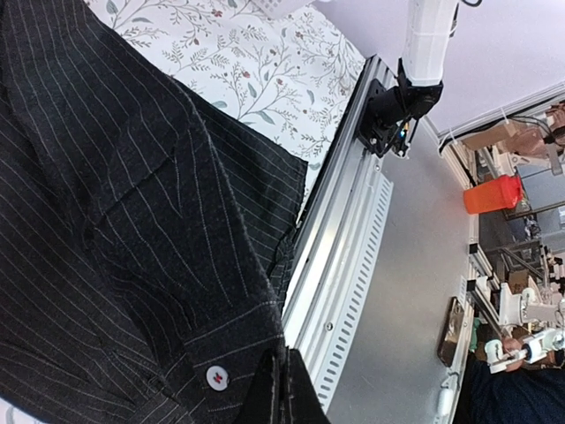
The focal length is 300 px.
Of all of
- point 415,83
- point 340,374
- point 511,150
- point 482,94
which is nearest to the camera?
point 340,374

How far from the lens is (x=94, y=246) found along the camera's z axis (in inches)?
7.51

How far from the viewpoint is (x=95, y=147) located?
7.91 inches

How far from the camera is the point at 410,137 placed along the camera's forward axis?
0.582m

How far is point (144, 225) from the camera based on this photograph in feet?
0.618

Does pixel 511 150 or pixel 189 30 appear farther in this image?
pixel 511 150

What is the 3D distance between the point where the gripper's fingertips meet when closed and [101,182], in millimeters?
184

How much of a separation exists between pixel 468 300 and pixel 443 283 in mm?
158

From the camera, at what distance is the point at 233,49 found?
0.369 meters

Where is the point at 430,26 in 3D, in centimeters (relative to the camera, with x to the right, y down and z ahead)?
(18.9, -22.6, 29.8)

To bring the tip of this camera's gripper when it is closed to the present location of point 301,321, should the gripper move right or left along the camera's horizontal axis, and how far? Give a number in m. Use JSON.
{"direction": "right", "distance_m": 0.024}

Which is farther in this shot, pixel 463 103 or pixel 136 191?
pixel 463 103

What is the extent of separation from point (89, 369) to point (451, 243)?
0.701 m

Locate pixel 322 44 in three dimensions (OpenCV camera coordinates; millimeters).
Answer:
(80, -305, 504)

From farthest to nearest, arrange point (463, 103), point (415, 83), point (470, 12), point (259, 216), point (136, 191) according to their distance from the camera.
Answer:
point (463, 103) → point (470, 12) → point (415, 83) → point (259, 216) → point (136, 191)

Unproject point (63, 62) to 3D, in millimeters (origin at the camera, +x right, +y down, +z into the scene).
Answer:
(-200, -134, 206)

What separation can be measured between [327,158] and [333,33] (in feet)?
1.015

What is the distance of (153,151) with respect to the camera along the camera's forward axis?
0.202 metres

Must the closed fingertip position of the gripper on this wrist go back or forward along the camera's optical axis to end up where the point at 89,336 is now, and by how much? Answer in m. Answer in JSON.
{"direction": "forward", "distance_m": 0.097}

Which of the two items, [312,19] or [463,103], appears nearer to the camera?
[312,19]

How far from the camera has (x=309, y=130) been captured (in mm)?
413

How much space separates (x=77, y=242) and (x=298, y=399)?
0.217m

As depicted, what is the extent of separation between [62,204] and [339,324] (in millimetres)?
329

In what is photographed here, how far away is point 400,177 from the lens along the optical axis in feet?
1.739

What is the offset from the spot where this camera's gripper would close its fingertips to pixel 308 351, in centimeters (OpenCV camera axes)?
(3.3, 11.2, 22.5)

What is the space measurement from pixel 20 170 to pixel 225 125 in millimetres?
198

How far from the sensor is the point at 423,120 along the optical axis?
0.688m
